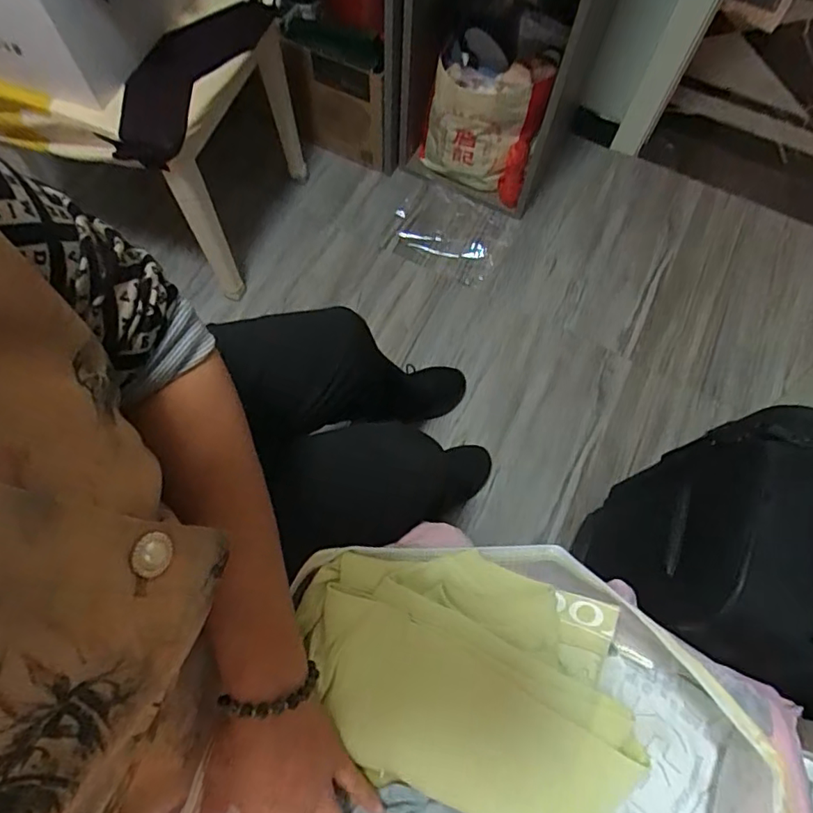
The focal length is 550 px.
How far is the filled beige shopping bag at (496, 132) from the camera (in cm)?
124.3
